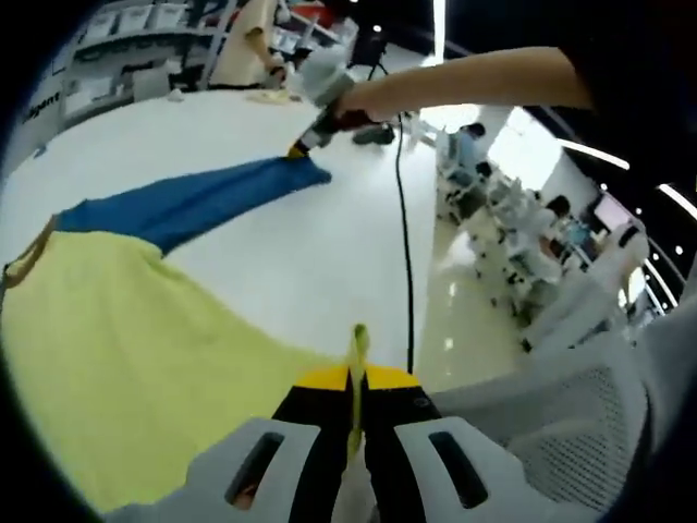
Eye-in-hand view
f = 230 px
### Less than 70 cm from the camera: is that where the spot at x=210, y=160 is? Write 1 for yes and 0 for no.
1

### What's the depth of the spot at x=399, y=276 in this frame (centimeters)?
27.9 cm

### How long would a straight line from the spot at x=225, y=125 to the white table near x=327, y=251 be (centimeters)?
48.4 cm

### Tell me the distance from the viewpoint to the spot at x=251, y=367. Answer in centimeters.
13.8 cm

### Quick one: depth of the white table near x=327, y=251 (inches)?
10.3 in

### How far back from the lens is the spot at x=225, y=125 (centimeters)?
45.1 cm

